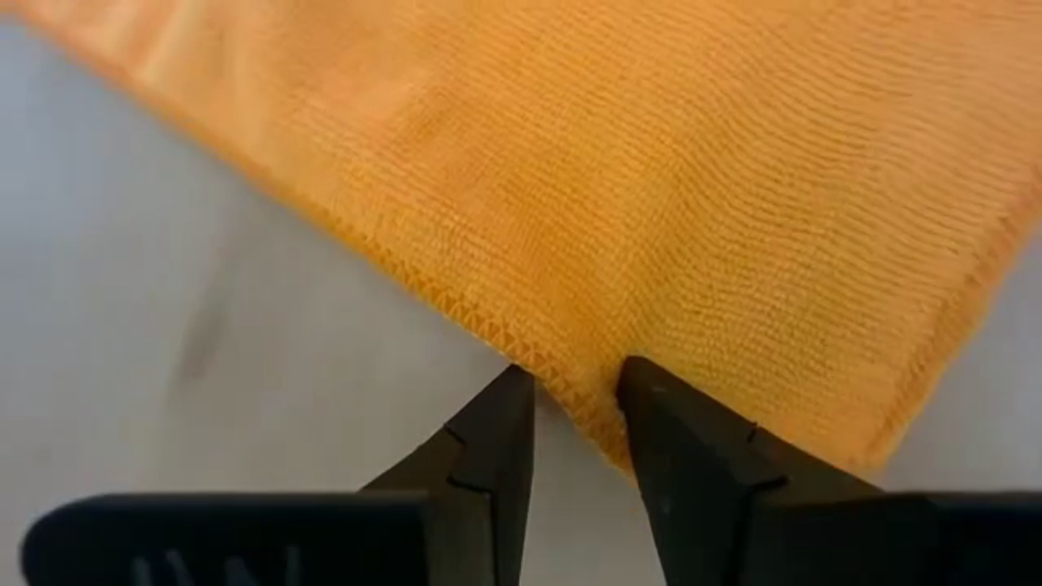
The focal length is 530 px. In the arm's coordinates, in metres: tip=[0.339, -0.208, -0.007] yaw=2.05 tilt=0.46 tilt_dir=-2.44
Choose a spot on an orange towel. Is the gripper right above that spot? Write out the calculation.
Orange towel: pixel (704, 184)
Going straight down, the gripper lands at: (574, 389)
Error right in the picture ≈ 0.027 m
Error up in the picture ≈ 0.041 m
Picture right, in the arm's axes = (cos(yaw), sin(yaw)) = (cos(2.05), sin(2.05)) = (-0.461, 0.887)
Picture up, in the arm's axes = (-sin(yaw), cos(yaw)) = (-0.887, -0.461)
Move = error right × picture right + error up × picture up = 0.027 × (-0.461, 0.887) + 0.041 × (-0.887, -0.461) = (-0.049, 0.005) m
Goal = tip + move = (0.339, -0.208) + (-0.049, 0.005) = (0.290, -0.203) m
Length of the move = √((-0.049)² + 0.005²) = 0.049 m
Lined up (within 0.02 m)? 0.049 ≥ 0.02, so no
